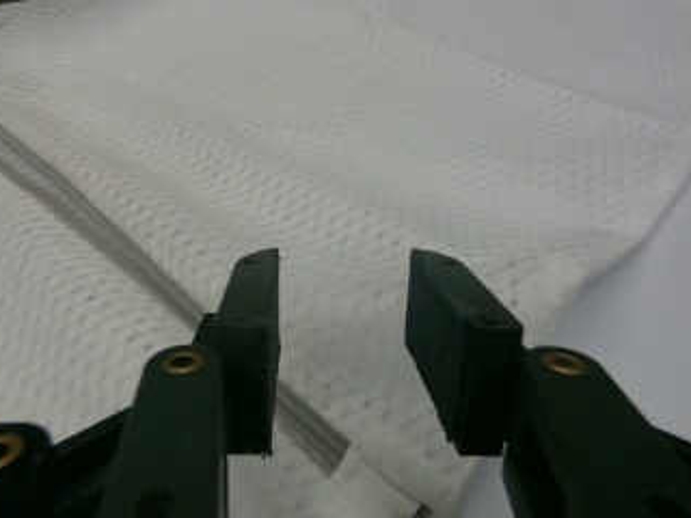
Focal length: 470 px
Which object has the greater depth, point (x=426, y=270) or point (x=5, y=55)?
point (x=5, y=55)
How far away from the viewer does point (x=532, y=445) sit (centimetres)?
6.8 cm
depth from camera for point (x=577, y=44)
(Unit: centimetres)
28.1 cm
Tell me the distance between the camera and point (x=195, y=294). (Unit: centimetres)
16.7 cm
Give me the depth of point (x=342, y=402). (Unit: centimetres)
13.4 cm
